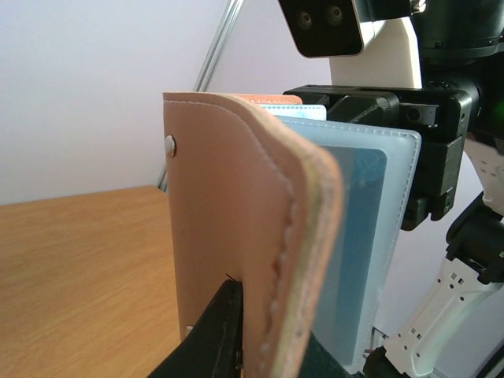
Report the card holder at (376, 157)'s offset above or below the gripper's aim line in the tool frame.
Move the gripper 0.036 metres up.
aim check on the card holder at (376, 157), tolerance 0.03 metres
No.
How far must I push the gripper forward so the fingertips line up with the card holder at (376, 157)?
Approximately 1 inch.
